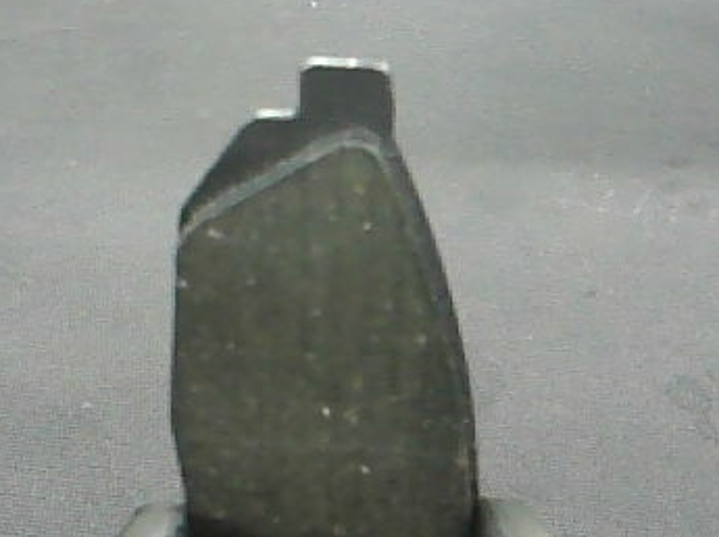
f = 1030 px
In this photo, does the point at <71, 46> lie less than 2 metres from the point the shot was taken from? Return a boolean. true
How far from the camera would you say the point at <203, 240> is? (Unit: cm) 11 centimetres
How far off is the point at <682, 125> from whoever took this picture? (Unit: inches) 27 inches
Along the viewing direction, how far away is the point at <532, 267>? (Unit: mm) 557 millimetres
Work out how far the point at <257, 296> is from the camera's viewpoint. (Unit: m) 0.12 metres
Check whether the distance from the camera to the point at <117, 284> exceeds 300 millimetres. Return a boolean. true
